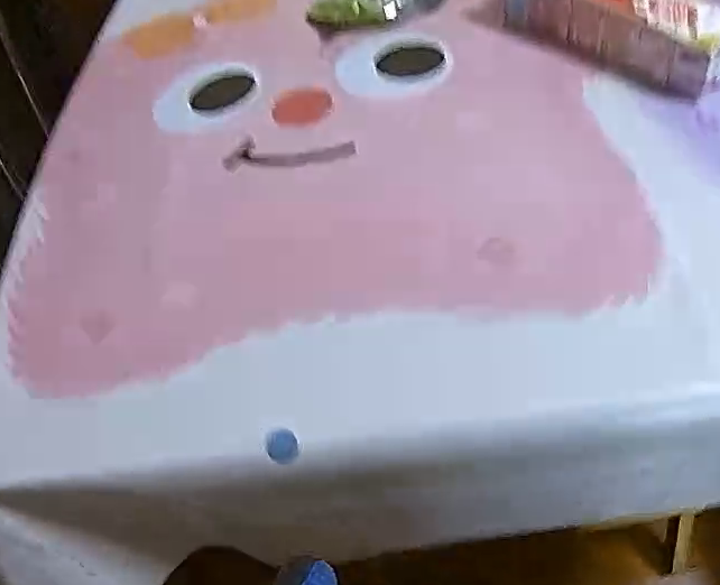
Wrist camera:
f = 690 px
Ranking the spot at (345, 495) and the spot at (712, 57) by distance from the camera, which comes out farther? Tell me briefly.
The farther one is the spot at (712, 57).
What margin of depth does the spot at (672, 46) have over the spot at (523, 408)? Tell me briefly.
by 8.8 cm
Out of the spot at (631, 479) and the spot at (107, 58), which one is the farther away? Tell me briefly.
The spot at (107, 58), by depth.
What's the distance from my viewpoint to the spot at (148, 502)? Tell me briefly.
Estimated at 31.1 cm.
